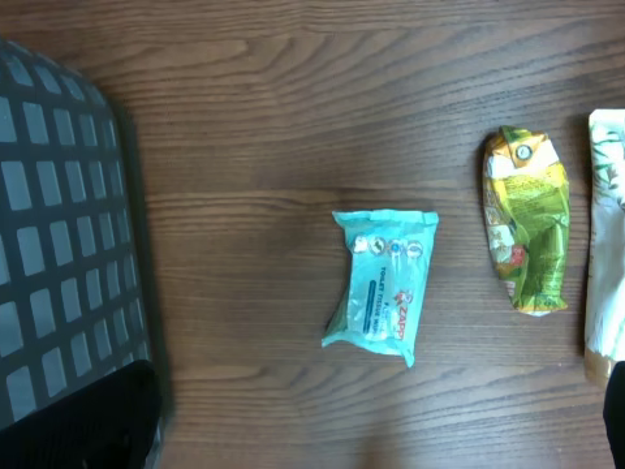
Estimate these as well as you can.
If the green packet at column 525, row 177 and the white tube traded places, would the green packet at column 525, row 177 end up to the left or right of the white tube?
Right
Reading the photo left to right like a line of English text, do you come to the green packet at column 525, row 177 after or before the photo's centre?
After
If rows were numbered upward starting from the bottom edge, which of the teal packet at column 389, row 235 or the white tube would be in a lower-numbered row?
The white tube
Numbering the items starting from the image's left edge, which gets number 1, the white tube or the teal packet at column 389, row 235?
The teal packet
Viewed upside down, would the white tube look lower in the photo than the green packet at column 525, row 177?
No
